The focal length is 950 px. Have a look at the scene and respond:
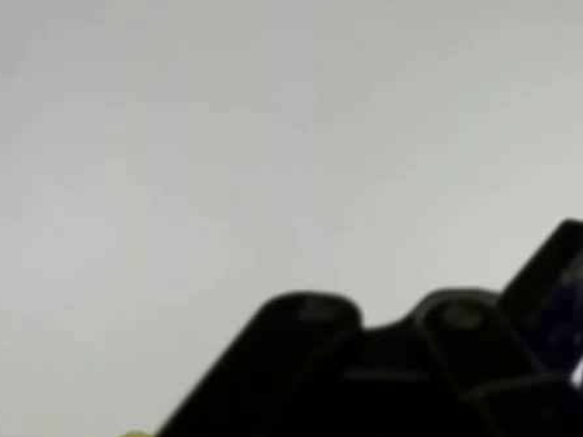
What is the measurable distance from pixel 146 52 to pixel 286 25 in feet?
0.192

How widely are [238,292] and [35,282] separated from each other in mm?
68

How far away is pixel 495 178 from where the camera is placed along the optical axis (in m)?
0.410

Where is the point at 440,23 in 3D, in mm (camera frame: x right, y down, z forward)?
(66, -87, 416)

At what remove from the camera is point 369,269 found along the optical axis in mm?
377

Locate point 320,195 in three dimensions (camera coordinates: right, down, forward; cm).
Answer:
(1.2, -0.9, 37.6)

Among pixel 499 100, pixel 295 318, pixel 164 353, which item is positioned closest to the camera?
pixel 295 318

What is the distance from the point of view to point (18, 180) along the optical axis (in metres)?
0.336

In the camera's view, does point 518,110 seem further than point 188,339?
Yes

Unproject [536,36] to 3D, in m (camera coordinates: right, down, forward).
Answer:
(0.116, -0.086, 0.437)

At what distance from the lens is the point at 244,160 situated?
0.368 metres

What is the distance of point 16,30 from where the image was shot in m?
0.347

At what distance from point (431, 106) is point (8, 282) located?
7.10 inches

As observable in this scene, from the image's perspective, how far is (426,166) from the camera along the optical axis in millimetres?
397

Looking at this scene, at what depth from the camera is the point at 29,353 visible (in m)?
0.326

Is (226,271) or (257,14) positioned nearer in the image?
(226,271)

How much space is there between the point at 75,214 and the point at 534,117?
20.6cm

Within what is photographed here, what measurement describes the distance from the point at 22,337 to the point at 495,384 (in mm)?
245

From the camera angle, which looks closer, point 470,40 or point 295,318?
point 295,318

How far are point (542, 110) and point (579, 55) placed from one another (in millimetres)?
41

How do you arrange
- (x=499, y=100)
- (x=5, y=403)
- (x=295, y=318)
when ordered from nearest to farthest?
(x=295, y=318)
(x=5, y=403)
(x=499, y=100)

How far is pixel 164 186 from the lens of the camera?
0.354 metres

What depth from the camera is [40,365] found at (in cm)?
32.7
